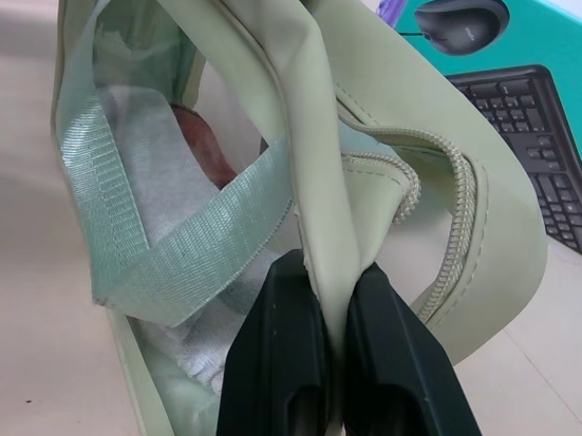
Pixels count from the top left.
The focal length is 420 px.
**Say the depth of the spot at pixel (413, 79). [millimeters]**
117 mm

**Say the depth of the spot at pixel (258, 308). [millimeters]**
70 mm

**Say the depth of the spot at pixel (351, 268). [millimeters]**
72 mm

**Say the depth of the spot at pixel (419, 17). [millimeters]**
353 mm

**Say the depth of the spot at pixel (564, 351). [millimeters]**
305 mm

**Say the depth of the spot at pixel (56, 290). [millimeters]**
202 mm

